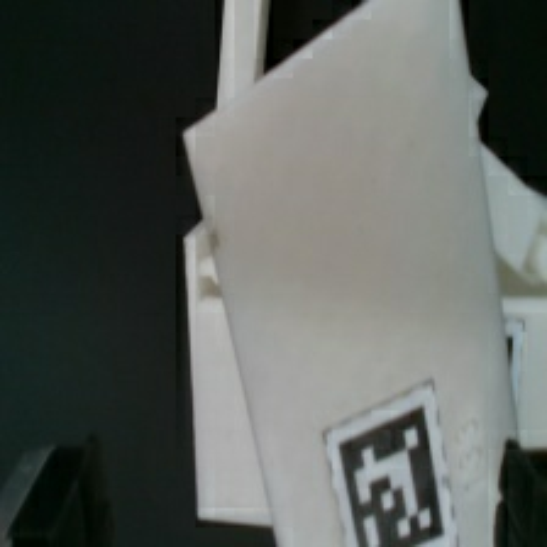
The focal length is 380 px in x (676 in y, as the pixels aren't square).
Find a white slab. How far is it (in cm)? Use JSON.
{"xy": [304, 289], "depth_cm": 8.4}
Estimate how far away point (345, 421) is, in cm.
8.9
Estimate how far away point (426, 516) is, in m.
0.090
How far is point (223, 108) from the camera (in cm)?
8.1
